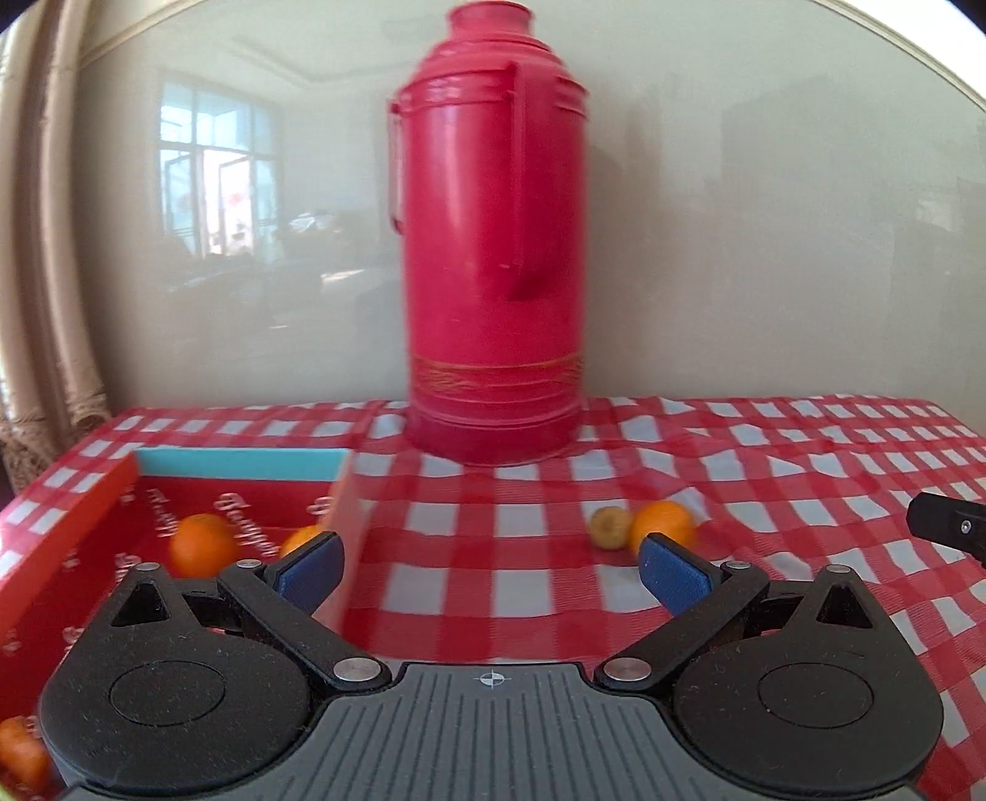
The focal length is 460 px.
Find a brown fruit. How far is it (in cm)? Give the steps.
Pixel: (607, 525)
Edge pixels: (604, 550), (613, 506)
Span in pixels = sqrt((613 - 604)^2 + (550 - 506)^2) = 45 px
Actual span: about 2.6 cm
Distance from the camera = focal length * actual span / span in pixels = 460 * 2.6 / 45 = 26.6 cm
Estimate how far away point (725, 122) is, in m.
0.367
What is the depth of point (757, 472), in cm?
32.1
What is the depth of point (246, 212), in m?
0.417
